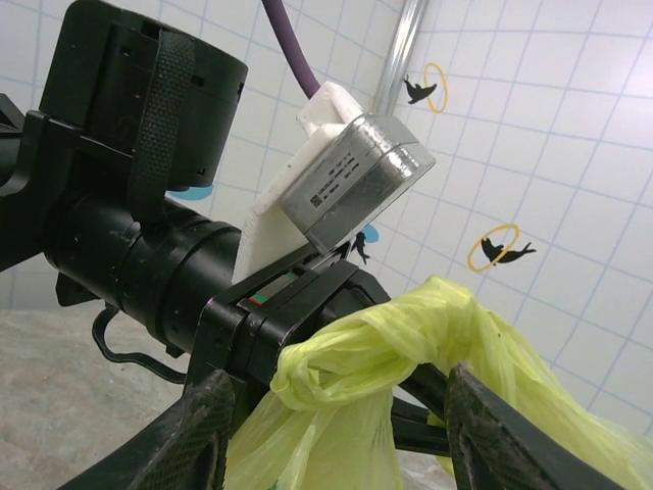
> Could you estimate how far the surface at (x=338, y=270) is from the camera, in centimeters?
16.7 cm
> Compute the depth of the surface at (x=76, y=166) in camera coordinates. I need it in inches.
6.9 in
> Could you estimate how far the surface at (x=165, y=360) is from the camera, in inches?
20.2 in
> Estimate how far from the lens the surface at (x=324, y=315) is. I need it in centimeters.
13.9 cm
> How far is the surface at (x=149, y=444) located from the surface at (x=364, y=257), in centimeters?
84.7 cm
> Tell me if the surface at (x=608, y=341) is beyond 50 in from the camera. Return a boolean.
false
